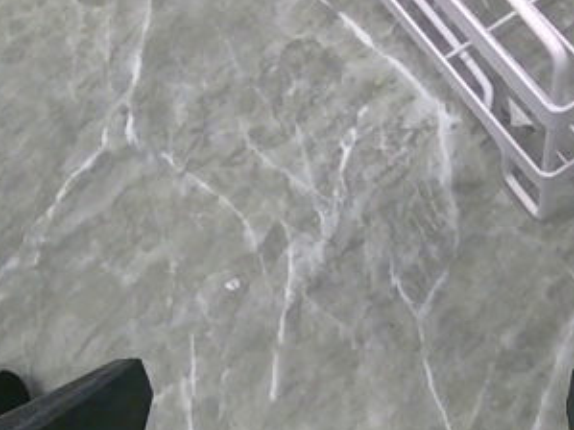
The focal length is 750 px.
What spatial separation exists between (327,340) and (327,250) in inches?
1.92

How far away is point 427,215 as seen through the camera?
0.391m

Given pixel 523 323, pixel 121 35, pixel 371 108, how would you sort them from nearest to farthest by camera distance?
pixel 523 323
pixel 371 108
pixel 121 35

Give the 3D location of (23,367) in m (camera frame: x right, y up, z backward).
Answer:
(-0.140, -0.083, -0.417)

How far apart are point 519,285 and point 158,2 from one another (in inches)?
11.21

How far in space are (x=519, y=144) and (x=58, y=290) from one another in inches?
10.36

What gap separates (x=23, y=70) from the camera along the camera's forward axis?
49.9 centimetres

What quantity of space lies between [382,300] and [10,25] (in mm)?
307

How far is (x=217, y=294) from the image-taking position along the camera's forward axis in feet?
1.327

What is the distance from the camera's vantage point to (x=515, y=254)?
0.370 metres

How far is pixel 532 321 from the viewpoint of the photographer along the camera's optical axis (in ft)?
1.163

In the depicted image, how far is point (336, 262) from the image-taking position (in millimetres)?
394

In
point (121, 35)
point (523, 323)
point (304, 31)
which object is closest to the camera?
point (523, 323)

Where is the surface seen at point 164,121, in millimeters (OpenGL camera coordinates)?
(-70, 53, -456)

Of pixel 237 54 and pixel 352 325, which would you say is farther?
pixel 237 54

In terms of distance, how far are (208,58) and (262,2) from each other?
48 mm

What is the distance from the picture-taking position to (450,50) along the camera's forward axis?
0.426 metres

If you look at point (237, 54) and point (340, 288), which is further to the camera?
point (237, 54)

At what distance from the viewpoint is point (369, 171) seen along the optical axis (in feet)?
1.345

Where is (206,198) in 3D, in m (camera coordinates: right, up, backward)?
(-0.043, 0.008, -0.429)

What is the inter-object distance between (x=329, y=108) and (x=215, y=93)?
2.73 inches

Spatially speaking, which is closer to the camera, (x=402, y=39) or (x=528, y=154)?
(x=528, y=154)

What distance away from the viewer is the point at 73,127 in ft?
1.547
